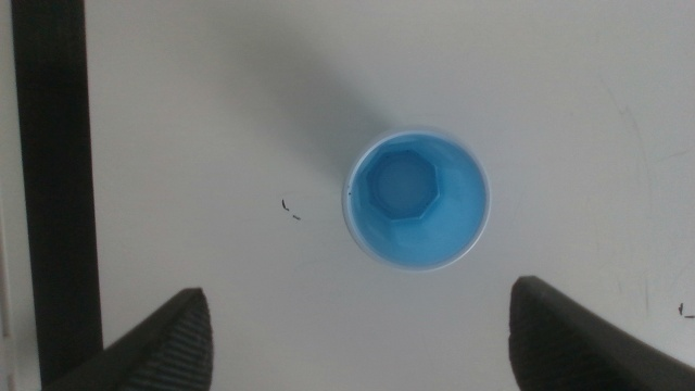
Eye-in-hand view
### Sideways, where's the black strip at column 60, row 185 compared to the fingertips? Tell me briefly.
Just about 7.4 inches left.

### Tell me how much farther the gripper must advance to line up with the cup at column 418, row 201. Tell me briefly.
About 7.5 inches, forward only.

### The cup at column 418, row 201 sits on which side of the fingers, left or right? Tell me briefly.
Right, as far as I can tell.

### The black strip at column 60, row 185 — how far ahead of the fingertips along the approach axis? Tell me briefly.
7.9 inches in the pointing direction.

